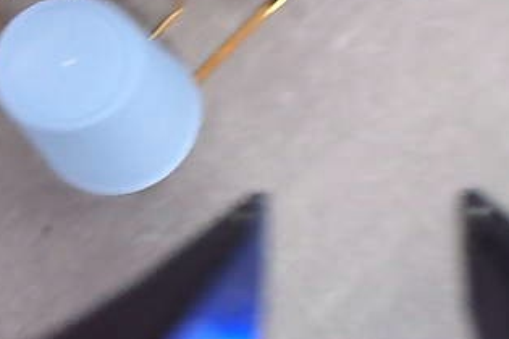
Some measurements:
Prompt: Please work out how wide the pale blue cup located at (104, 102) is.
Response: Looks like 6.3 cm.

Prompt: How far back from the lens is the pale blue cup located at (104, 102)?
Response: 29.3 cm.

